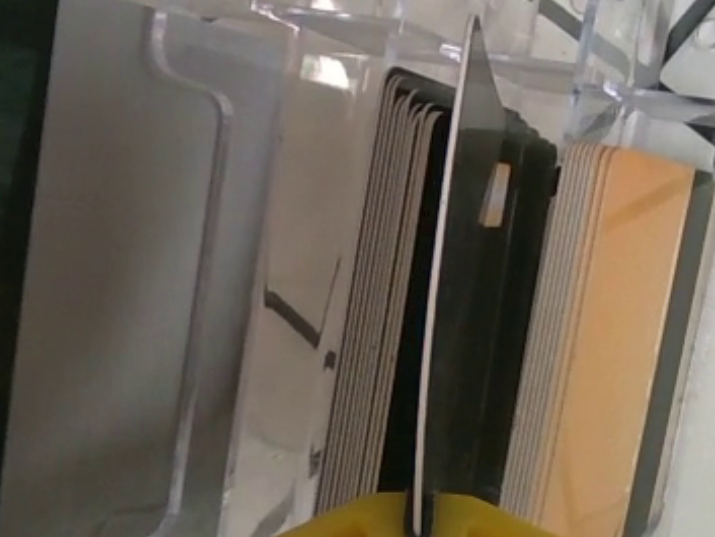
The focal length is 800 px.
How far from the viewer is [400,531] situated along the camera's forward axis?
8.2 cm

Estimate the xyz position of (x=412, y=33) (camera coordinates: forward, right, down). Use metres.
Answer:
(0.189, 0.013, -0.056)

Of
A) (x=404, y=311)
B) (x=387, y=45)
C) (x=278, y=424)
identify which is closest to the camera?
(x=404, y=311)

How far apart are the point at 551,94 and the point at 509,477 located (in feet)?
0.293

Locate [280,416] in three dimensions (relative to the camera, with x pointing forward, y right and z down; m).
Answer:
(0.213, -0.020, 0.039)

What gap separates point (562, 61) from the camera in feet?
0.583

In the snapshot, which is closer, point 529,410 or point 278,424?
point 529,410

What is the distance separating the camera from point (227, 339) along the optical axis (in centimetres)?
13.1

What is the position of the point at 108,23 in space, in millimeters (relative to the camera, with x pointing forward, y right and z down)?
(112, -34, -34)

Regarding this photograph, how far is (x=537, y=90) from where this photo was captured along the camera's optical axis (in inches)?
7.09

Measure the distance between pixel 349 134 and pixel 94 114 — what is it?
0.092 meters

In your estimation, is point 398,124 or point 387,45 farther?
point 387,45

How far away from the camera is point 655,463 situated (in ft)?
0.545

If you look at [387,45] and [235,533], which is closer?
[387,45]

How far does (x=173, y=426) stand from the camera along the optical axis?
0.128 metres

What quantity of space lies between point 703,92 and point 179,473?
0.428 ft

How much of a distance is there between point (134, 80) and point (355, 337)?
0.049m

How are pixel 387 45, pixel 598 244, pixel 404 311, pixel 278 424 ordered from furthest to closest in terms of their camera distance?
pixel 278 424, pixel 387 45, pixel 598 244, pixel 404 311

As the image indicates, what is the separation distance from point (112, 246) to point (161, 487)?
0.039 metres

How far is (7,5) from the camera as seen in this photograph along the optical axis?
0.339ft

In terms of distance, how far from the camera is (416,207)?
4.42 inches

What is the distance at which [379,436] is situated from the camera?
4.41 inches

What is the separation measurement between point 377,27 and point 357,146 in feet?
0.096
